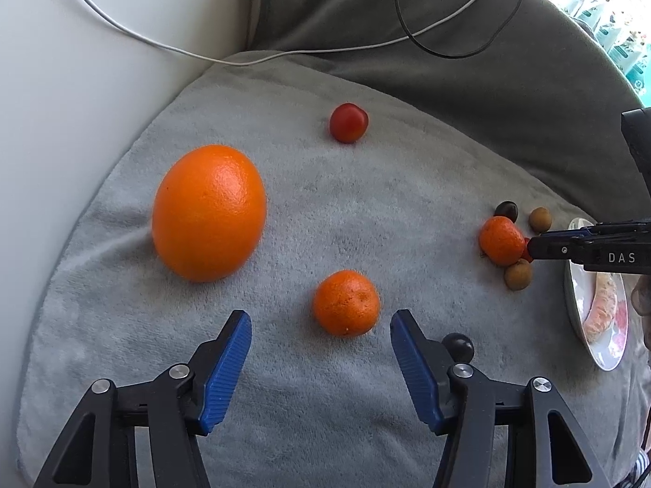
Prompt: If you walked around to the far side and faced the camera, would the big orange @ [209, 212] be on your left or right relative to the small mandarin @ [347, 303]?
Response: right

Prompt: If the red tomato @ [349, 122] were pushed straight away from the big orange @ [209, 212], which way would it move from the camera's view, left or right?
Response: right

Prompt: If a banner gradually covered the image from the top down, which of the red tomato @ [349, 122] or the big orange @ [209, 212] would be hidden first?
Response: the red tomato

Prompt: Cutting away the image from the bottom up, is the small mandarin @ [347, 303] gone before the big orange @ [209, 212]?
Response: yes

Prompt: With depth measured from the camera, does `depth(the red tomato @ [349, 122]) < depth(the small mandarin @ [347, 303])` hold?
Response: no

